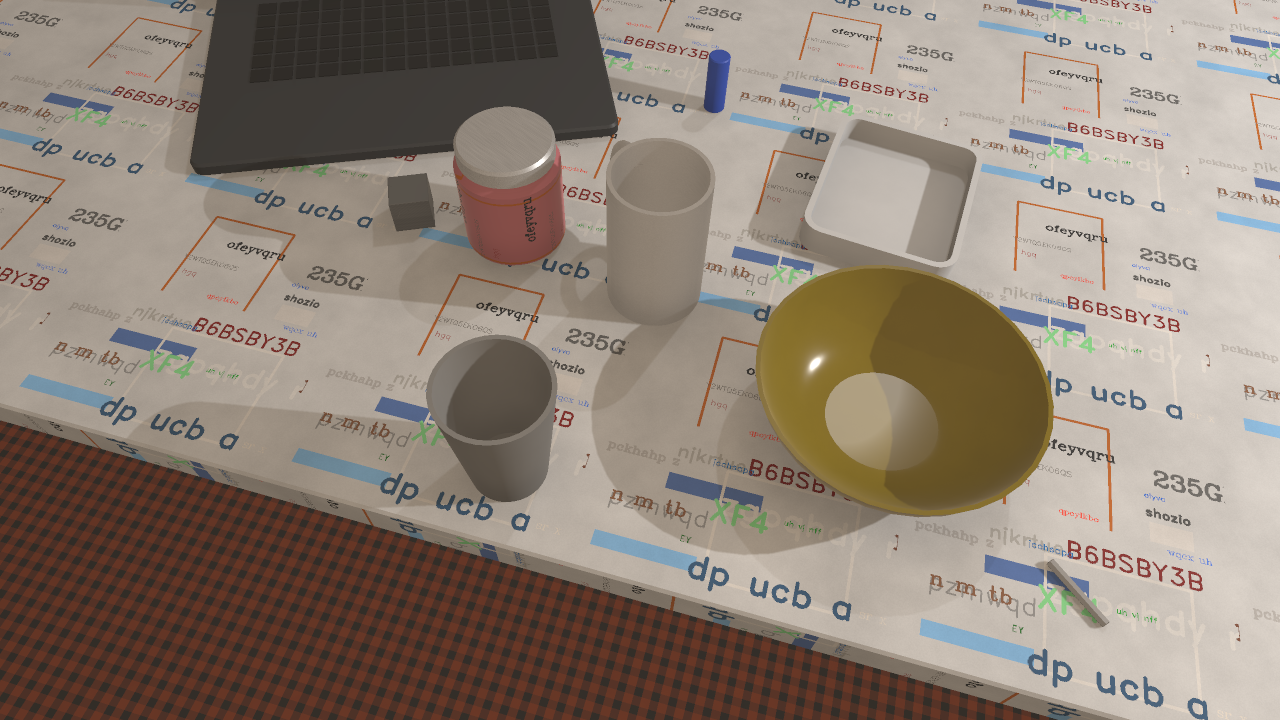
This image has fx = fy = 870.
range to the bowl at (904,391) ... 58.9 cm
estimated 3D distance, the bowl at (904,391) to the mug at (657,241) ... 19.9 cm
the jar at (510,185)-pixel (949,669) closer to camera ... Pixel (949,669)
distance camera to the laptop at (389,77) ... 74.4 cm
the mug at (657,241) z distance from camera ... 54.4 cm
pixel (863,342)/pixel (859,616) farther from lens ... Pixel (863,342)
